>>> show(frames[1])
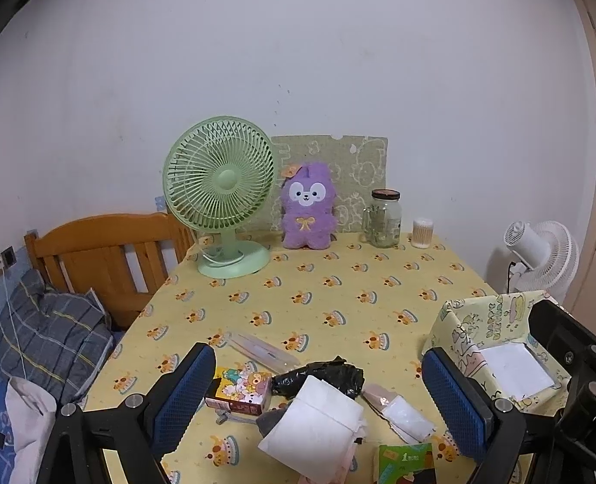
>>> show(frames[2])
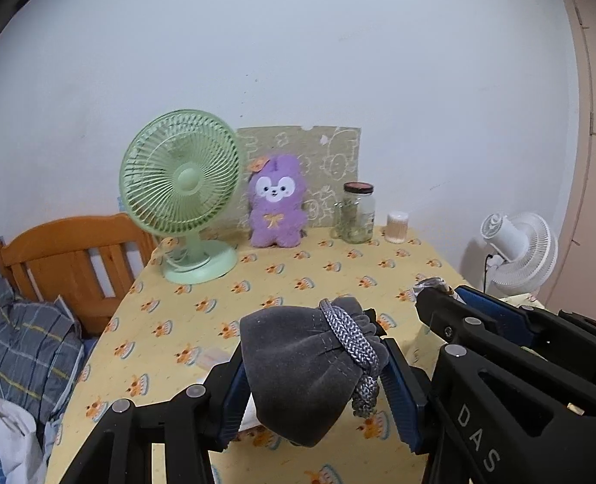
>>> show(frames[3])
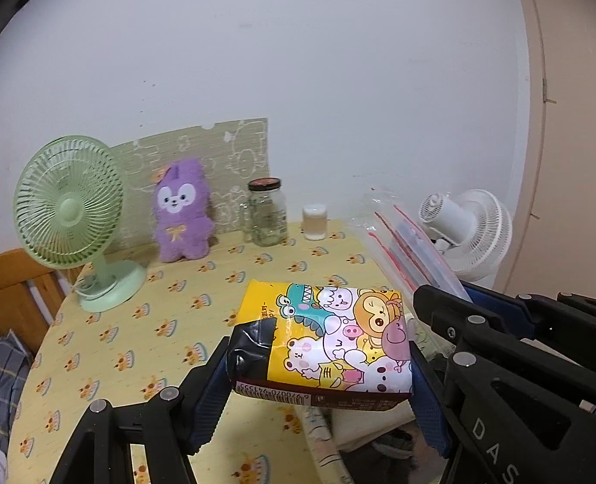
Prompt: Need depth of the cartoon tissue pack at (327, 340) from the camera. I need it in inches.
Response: Roughly 3.9 inches.

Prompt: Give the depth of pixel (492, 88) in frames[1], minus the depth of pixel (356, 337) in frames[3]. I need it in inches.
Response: 18.6 inches.

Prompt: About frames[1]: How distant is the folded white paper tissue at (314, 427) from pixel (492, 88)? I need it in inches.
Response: Roughly 38.3 inches.

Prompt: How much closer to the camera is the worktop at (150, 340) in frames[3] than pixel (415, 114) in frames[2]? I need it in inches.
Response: 11.5 inches.

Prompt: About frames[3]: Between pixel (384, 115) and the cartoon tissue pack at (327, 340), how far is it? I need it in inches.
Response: Roughly 27.9 inches.

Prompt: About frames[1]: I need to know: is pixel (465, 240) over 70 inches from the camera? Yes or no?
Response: No.

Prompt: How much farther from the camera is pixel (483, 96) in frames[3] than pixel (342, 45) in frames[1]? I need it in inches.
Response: 3.7 inches.

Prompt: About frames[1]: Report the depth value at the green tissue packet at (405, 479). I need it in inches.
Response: Roughly 5.6 inches.

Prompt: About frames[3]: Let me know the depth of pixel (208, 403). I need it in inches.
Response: Roughly 2.9 inches.

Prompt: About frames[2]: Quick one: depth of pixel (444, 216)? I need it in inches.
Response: Roughly 30.2 inches.

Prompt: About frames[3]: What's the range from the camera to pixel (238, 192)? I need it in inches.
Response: Roughly 25.5 inches.

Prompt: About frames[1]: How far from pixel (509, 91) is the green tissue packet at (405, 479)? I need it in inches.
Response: Roughly 40.5 inches.

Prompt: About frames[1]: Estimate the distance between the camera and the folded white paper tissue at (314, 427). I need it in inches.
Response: Roughly 7.3 inches.

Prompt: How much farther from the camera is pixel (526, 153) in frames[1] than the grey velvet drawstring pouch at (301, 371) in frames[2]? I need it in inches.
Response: 21.6 inches.

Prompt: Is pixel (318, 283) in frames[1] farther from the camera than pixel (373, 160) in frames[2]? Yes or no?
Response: No.

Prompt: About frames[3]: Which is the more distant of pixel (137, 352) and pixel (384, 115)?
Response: Pixel (384, 115).

